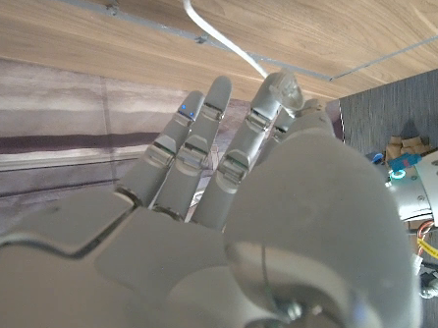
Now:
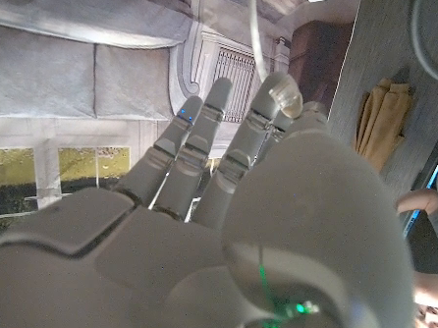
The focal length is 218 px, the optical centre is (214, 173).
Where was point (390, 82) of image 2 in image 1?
[400, 139]
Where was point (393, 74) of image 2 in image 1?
[399, 130]
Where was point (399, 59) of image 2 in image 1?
[399, 117]
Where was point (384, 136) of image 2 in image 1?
hidden
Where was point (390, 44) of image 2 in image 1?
[385, 107]
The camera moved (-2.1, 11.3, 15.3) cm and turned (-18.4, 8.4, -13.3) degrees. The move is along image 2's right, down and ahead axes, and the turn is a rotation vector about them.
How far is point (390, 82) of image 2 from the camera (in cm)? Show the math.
Same point in image 1: (400, 139)
Lens distortion: small, but non-square pixels can throw off triangulation
Estimated depth ≈ 150.6 cm
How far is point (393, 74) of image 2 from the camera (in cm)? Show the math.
Same point in image 1: (399, 130)
Lens distortion: small, but non-square pixels can throw off triangulation
Estimated depth ≈ 152.8 cm
